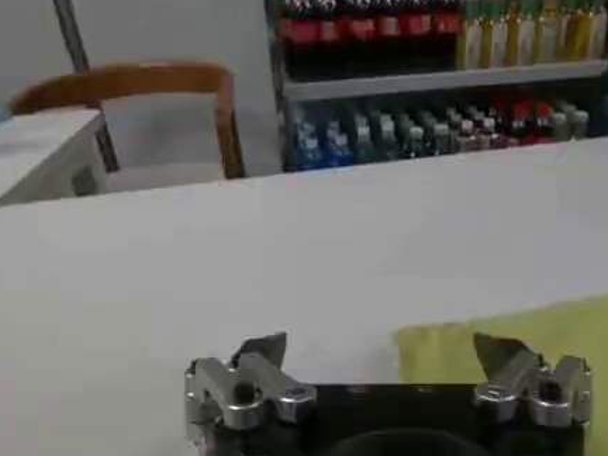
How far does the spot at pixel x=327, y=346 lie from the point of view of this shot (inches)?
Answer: 10.6
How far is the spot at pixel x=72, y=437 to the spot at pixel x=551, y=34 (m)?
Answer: 1.346
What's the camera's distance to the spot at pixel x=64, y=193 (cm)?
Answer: 69.8
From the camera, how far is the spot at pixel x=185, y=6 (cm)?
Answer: 157.3
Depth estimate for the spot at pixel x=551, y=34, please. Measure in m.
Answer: 1.160
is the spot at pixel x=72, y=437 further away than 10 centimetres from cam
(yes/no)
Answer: Yes.
